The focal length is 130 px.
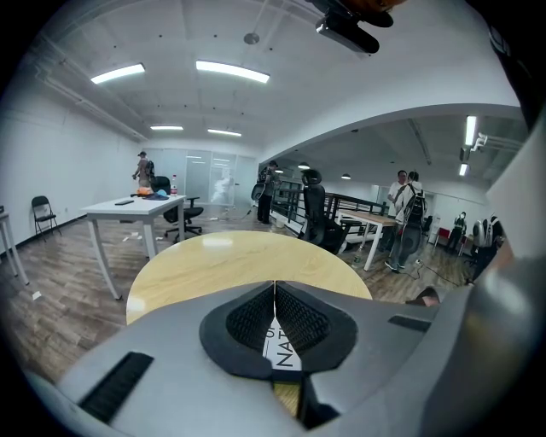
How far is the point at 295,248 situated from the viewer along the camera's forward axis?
49.0cm

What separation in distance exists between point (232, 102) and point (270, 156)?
2330 millimetres

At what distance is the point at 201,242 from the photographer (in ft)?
1.423

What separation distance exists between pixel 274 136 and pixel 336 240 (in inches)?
180.05

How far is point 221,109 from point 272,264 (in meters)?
5.589

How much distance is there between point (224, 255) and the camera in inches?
15.02

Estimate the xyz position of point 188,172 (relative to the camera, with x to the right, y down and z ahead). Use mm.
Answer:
(-3523, -1897, 4618)

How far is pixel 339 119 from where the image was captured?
1.754 metres

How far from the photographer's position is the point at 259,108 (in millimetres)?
3627

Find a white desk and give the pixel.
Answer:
(128, 210)

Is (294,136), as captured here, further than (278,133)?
No

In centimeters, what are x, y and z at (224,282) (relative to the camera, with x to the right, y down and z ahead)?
(-11.3, 14.8, 26.8)

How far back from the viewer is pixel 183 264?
0.299m

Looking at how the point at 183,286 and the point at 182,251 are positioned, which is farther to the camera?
the point at 182,251

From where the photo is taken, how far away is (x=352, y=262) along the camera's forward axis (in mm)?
1741

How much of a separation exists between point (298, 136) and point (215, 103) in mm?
3174

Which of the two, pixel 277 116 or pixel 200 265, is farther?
pixel 277 116

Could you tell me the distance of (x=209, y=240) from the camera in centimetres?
46.3
